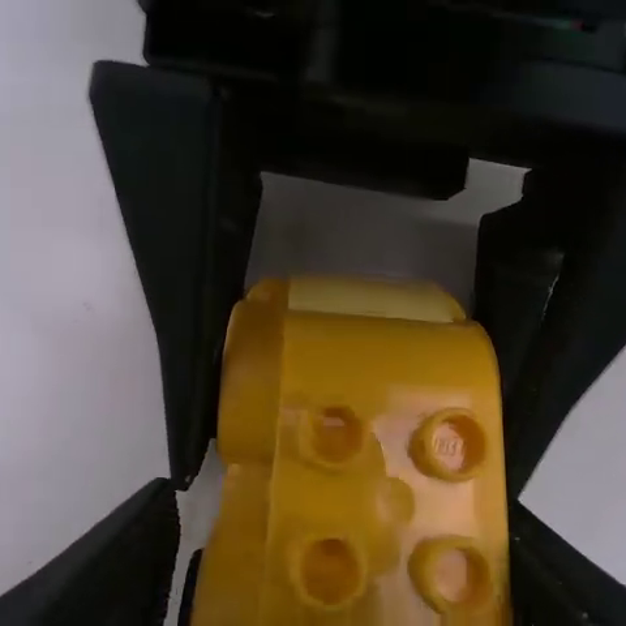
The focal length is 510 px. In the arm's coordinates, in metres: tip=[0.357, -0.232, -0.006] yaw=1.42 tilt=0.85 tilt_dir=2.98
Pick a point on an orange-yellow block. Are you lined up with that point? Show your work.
Orange-yellow block: pixel (361, 515)
Spot straight below the gripper: (316, 502)
Gap right in the image: about 0.005 m
Gap up in the image: about -0.002 m
Image right, in the arm's axes = (cos(yaw), sin(yaw)) = (cos(1.42), sin(1.42)) = (0.150, 0.989)
Image up, in the arm's axes = (-sin(yaw), cos(yaw)) = (-0.989, 0.150)
Move = gap right * image right + gap up * image up = 0.005 * (0.150, 0.989) + (-0.002) * (-0.989, 0.150) = (0.003, 0.005) m
Target = tip + move = (0.357, -0.232) + (0.003, 0.005) = (0.360, -0.227) m
Distance to move = sqrt(0.003^2 + 0.005^2) = 0.006 m
Lined up (within 0.02 m)? 0.006 < 0.02, so yes
